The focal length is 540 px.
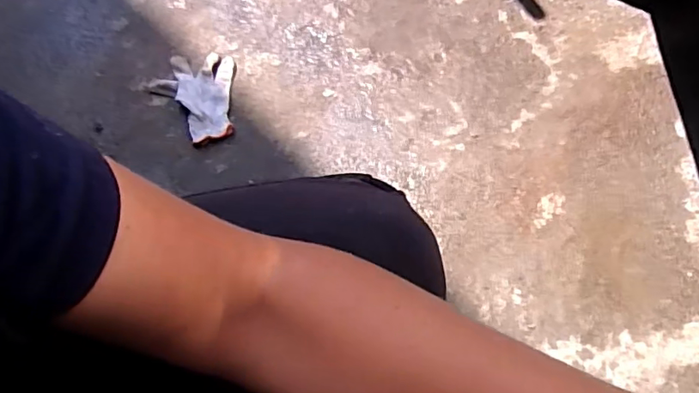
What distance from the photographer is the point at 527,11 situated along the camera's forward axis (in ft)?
2.991

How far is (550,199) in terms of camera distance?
781 mm

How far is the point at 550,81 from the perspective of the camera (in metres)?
0.860

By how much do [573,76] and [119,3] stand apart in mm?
784

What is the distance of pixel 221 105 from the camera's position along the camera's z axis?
0.851 meters

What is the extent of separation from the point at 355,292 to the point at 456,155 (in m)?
0.563

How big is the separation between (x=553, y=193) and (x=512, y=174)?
0.064m

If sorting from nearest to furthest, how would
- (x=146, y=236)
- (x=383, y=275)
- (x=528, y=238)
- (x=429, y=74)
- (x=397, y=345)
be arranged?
(x=146, y=236) < (x=397, y=345) < (x=383, y=275) < (x=528, y=238) < (x=429, y=74)

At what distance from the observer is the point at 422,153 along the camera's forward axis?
2.693 feet

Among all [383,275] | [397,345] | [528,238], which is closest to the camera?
[397,345]

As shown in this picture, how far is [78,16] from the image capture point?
37.79 inches

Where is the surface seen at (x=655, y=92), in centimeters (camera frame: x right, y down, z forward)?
(48.2, -16.4, 84.6)

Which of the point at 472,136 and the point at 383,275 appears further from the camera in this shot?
the point at 472,136

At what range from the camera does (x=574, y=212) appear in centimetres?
77.3

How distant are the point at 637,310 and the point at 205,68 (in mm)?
737

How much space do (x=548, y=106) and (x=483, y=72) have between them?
0.116 m

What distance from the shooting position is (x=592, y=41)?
889mm

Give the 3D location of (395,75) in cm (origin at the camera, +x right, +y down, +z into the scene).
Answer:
(7.4, -19.7, 87.0)

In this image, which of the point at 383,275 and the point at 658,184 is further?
the point at 658,184

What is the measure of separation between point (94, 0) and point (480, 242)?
792 mm

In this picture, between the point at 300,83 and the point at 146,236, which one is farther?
the point at 300,83

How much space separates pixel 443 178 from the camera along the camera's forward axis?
2.639 feet

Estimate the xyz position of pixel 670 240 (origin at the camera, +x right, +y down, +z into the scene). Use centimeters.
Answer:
(45.1, 6.2, 75.6)
